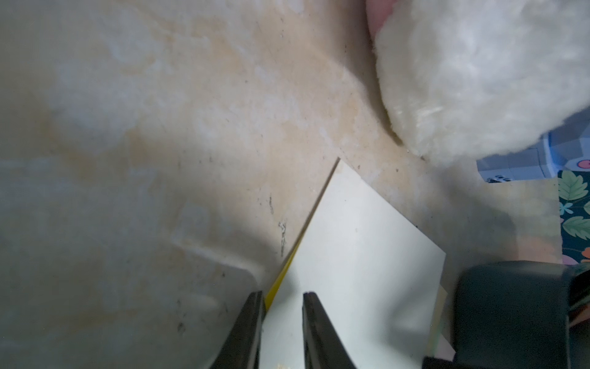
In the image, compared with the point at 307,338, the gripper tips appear higher.
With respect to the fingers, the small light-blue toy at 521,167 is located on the right.
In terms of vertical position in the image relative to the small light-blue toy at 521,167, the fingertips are further down.
